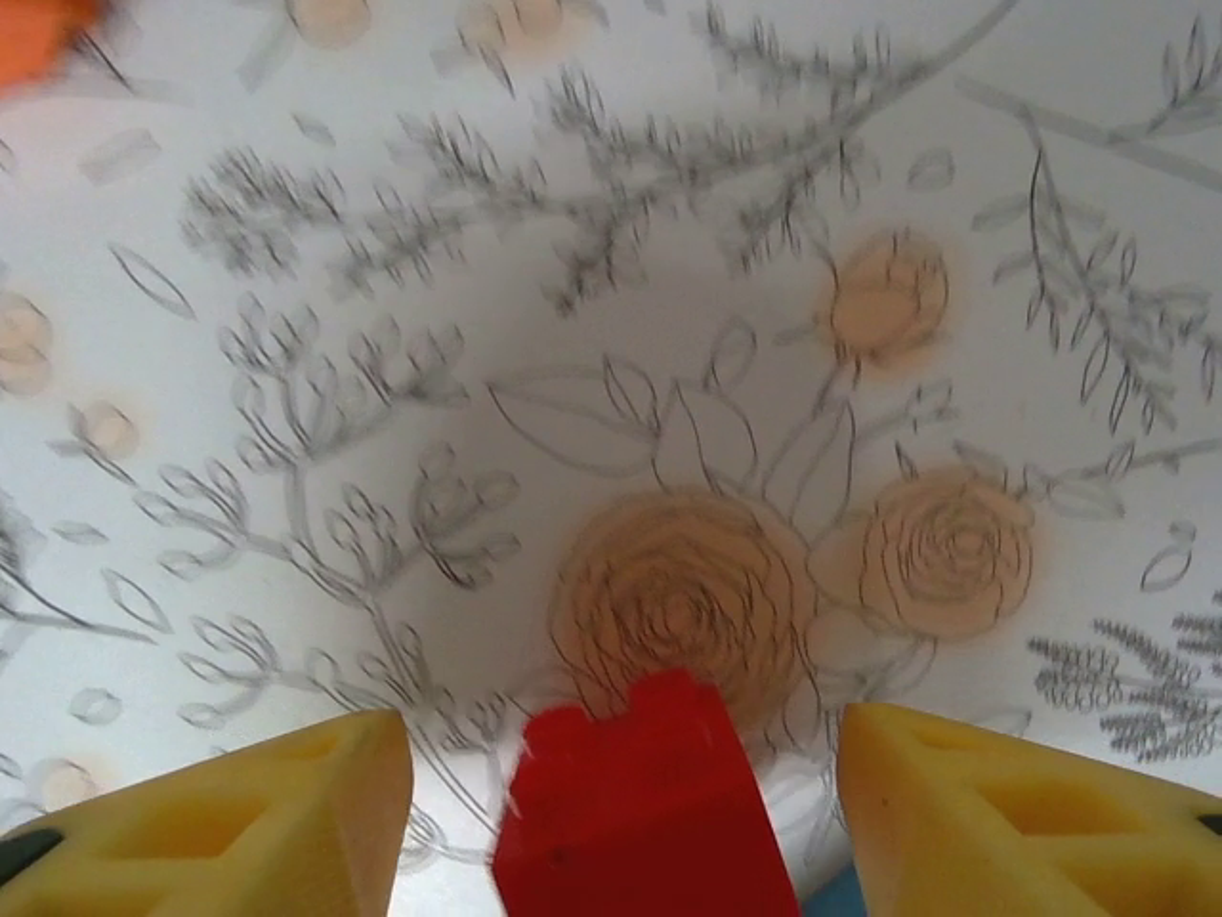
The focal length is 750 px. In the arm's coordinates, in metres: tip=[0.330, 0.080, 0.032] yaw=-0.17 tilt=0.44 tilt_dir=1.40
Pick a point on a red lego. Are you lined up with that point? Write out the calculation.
Red lego: pixel (634, 816)
Where the gripper would land: (625, 738)
Gap right in the image: about 0.001 m
Gap up in the image: about -0.006 m
Image right, in the arm's axes = (cos(yaw), sin(yaw)) = (cos(-0.17), sin(-0.17)) = (0.986, -0.169)
Image up, in the arm's axes = (-sin(yaw), cos(yaw)) = (0.169, 0.986)
Move = gap right * image right + gap up * image up = 0.001 * (0.986, -0.169) + (-0.006) * (0.169, 0.986) = (0.000, -0.006) m
Target = tip + move = (0.330, 0.080) + (0.000, -0.006) = (0.330, 0.074) m
Distance to move = sqrt(0.000^2 + (-0.006)^2) = 0.006 m
Lined up (within 0.02 m)? 0.006 < 0.02, so yes
